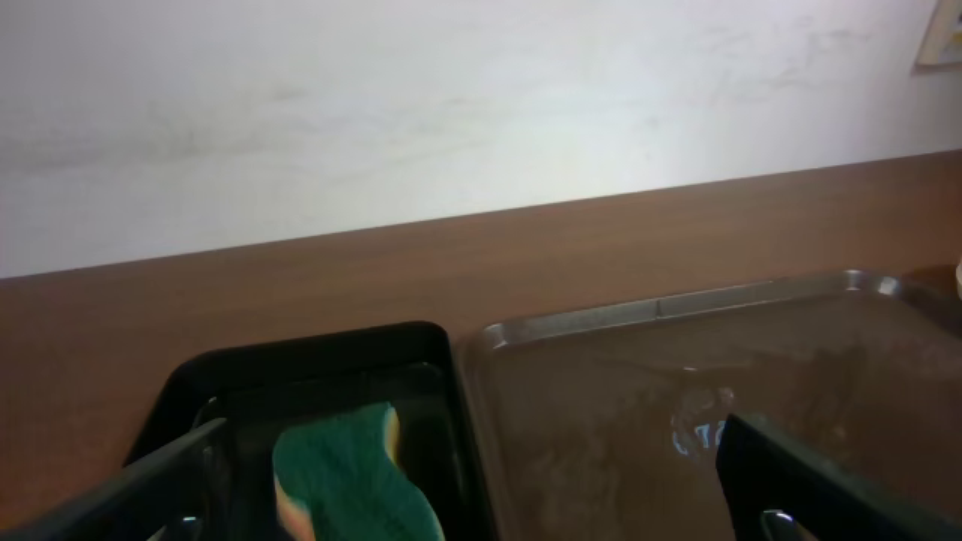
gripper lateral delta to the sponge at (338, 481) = left by 0.075 m
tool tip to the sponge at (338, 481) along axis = 0.108 m
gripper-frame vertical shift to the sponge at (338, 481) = down by 0.137 m
